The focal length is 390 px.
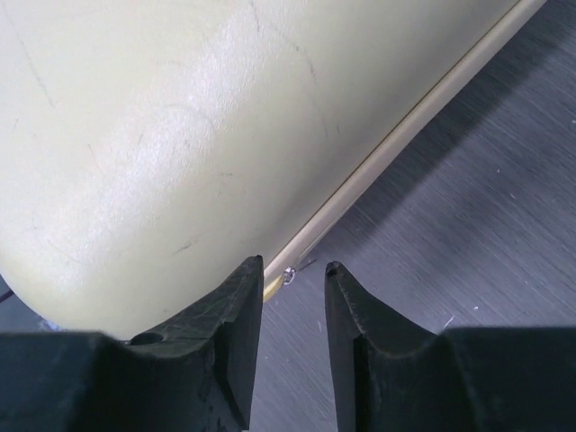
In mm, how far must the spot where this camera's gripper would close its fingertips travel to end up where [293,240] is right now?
41

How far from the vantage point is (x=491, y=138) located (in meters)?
0.290

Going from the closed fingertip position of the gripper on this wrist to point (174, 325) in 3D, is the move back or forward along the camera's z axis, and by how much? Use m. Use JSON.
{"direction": "back", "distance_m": 0.065}

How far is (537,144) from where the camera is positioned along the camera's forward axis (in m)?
0.277

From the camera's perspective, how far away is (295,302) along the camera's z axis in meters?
0.373

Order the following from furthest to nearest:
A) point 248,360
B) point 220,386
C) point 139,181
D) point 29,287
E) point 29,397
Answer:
1. point 29,287
2. point 139,181
3. point 248,360
4. point 220,386
5. point 29,397

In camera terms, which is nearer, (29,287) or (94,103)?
(94,103)

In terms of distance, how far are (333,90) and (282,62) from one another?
0.021 m

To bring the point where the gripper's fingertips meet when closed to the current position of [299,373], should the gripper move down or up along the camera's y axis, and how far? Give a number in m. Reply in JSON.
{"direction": "down", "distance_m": 0.133}

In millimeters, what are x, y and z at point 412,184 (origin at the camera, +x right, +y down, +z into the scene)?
(103, -26, 319)

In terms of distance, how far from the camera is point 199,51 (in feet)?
0.443

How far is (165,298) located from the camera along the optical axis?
0.583ft

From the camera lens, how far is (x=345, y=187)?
18.3 cm

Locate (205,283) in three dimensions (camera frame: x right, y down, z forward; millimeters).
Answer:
(-37, 31, 178)

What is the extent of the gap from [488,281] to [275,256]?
0.640 feet

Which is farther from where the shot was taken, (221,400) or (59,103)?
(59,103)

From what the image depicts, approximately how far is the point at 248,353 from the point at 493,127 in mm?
269

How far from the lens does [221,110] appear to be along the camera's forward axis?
0.139 metres

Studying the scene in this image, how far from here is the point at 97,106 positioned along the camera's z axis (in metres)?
0.154

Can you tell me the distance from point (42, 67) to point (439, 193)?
0.887ft

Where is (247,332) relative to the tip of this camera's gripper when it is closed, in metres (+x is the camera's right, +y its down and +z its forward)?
(-0.013, 0.012, -0.044)

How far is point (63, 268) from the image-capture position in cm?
17.2

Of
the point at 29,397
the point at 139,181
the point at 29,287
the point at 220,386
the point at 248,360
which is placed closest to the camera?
the point at 29,397

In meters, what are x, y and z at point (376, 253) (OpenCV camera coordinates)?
(0.077, 0.032, 0.335)

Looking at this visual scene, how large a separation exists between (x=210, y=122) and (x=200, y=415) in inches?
4.12

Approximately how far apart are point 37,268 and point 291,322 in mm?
243

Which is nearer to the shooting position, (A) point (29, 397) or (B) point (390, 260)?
(A) point (29, 397)
